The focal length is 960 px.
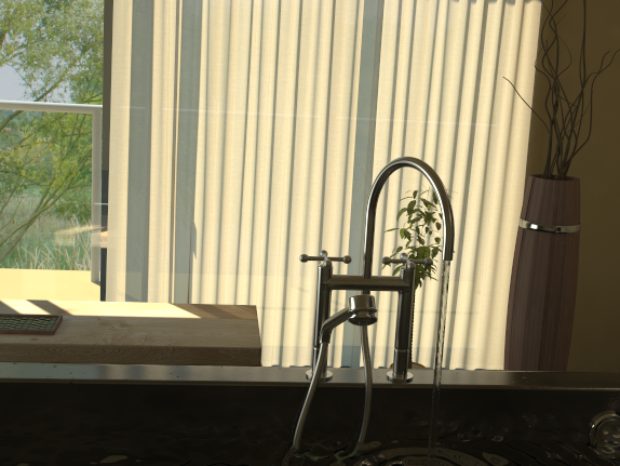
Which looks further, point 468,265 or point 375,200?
point 468,265

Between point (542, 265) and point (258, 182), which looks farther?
point (258, 182)

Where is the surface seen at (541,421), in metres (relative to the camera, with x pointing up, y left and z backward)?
(-0.38, -0.47, -1.93)

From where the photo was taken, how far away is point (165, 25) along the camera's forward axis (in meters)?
3.82

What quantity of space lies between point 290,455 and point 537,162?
261cm

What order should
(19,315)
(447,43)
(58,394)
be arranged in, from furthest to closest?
1. (447,43)
2. (19,315)
3. (58,394)

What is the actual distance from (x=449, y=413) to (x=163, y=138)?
7.55 ft

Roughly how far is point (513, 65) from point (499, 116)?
0.22 metres

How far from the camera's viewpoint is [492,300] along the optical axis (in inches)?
165

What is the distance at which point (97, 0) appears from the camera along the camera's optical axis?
3976mm

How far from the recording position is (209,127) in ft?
12.8

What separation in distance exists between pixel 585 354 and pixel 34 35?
277 cm

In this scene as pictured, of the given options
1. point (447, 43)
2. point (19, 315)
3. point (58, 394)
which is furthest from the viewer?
point (447, 43)

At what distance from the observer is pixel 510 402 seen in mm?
1915

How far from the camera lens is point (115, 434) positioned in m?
1.85

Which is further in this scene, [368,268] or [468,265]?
[468,265]

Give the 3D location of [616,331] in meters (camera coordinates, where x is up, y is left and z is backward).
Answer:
(-0.44, -1.38, -4.30)

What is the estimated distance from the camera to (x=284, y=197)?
4.02m

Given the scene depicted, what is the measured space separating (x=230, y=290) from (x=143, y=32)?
1.12 m

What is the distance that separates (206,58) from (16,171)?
3.16 feet

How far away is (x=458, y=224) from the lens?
4106 mm

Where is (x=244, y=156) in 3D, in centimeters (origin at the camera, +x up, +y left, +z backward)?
(32, 27, -395)

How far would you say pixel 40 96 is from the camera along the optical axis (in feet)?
13.2
